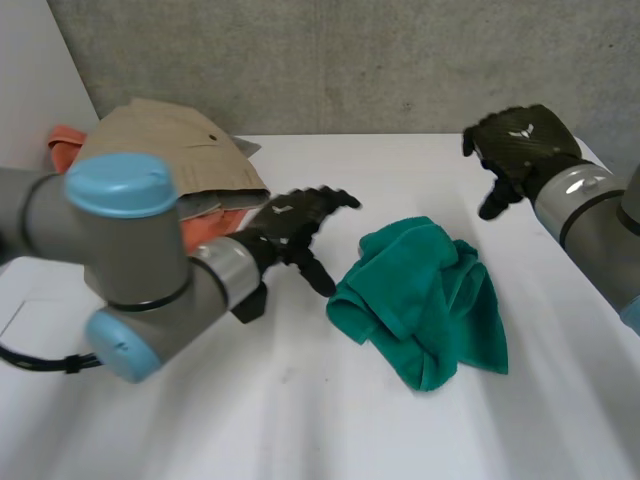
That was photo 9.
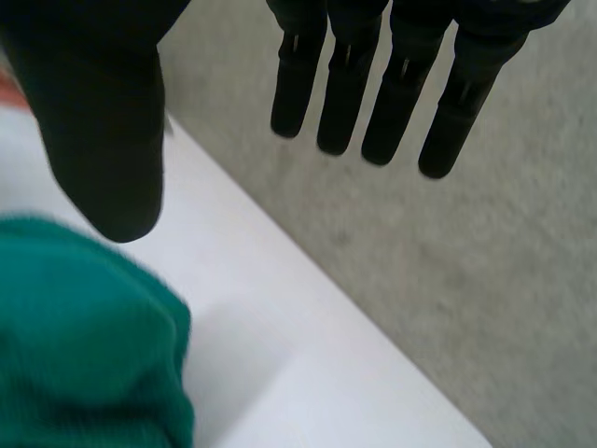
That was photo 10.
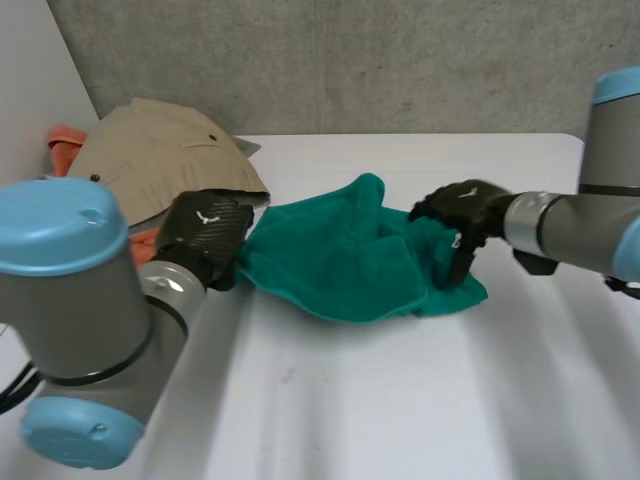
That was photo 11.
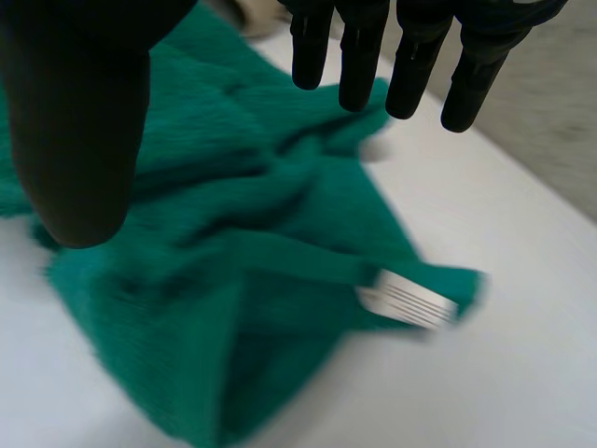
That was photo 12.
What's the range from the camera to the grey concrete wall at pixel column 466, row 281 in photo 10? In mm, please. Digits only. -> 593
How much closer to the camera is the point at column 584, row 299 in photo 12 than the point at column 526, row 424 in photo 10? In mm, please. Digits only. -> 238
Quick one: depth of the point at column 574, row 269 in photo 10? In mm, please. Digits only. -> 534
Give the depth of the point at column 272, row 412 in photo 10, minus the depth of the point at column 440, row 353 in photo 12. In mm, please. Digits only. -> 117
